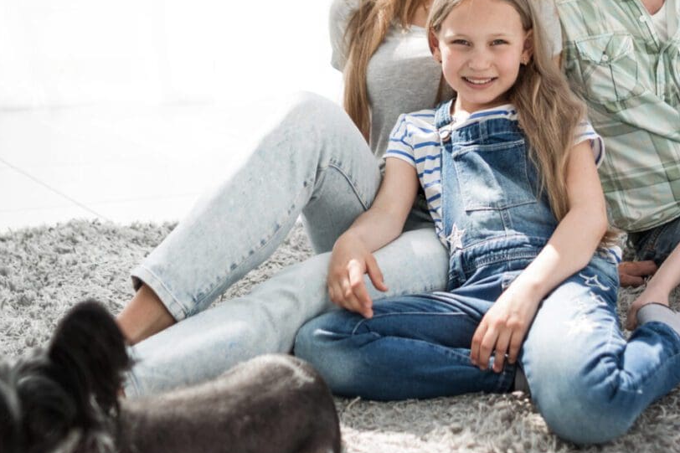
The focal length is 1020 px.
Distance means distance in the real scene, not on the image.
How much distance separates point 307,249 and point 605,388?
1.10 meters

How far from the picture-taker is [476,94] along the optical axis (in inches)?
59.1

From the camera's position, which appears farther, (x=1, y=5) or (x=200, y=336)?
(x=1, y=5)

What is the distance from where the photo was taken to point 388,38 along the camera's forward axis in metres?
1.81

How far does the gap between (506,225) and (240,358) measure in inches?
17.0

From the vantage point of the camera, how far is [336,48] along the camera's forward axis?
1.93 m

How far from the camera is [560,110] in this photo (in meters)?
1.49

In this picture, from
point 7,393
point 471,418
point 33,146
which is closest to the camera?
point 7,393

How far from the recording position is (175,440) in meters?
0.97

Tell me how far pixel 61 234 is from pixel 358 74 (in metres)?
0.78

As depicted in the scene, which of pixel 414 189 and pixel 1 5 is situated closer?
pixel 414 189

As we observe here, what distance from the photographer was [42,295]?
5.88ft

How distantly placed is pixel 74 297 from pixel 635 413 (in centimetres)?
101

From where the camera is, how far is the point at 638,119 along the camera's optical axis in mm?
1736

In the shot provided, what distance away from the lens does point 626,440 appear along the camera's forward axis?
1.18 metres

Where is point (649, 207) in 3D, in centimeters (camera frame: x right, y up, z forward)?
(55, 3, 176)

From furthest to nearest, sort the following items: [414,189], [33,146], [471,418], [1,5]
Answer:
[1,5], [33,146], [414,189], [471,418]

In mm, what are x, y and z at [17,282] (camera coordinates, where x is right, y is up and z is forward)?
(-563, -98, 1873)

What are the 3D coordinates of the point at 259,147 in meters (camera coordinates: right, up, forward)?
(-0.11, 0.11, 1.42)

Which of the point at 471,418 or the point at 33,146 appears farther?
the point at 33,146

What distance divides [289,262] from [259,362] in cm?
96

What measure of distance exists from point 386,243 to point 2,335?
0.59 meters

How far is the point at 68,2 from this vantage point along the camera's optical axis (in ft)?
13.7
